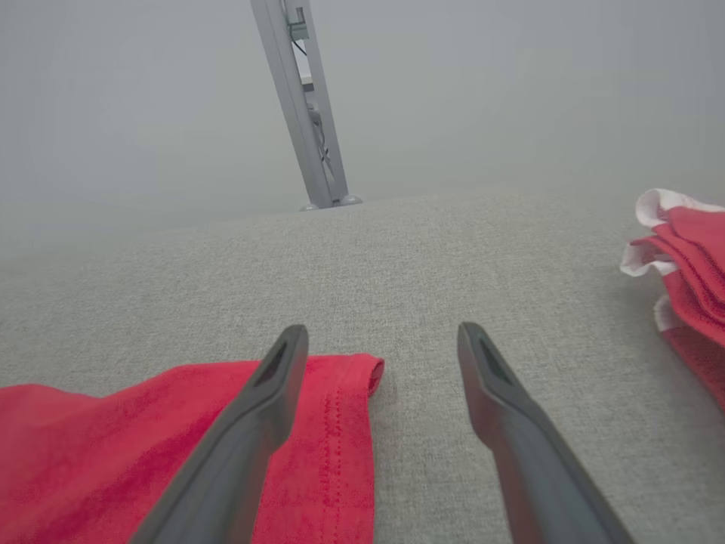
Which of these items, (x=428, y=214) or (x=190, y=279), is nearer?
(x=190, y=279)

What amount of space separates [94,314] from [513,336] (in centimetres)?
26.4

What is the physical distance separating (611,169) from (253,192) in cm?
58.6

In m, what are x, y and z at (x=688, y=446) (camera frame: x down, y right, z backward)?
(0.064, 0.121, -0.126)

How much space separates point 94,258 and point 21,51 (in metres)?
0.428

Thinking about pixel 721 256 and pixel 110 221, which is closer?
pixel 721 256

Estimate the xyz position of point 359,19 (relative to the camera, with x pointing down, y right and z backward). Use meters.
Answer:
(-0.330, -0.004, -0.510)

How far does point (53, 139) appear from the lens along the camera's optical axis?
0.608 m

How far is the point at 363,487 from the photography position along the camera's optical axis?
0.125 metres

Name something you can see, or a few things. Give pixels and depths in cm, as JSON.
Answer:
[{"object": "grey metal post", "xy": [299, 105], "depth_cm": 57.5}, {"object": "red hem", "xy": [342, 423], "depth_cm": 13.6}]

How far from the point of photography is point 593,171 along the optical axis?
1.953 ft

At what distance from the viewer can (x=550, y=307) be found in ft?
0.630

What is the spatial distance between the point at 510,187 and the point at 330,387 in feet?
0.835

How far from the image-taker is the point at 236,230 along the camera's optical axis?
0.345 metres

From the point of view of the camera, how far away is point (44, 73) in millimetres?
556

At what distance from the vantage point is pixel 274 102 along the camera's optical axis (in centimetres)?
57.0

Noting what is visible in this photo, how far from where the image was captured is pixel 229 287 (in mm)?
252

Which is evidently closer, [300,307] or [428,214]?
[300,307]
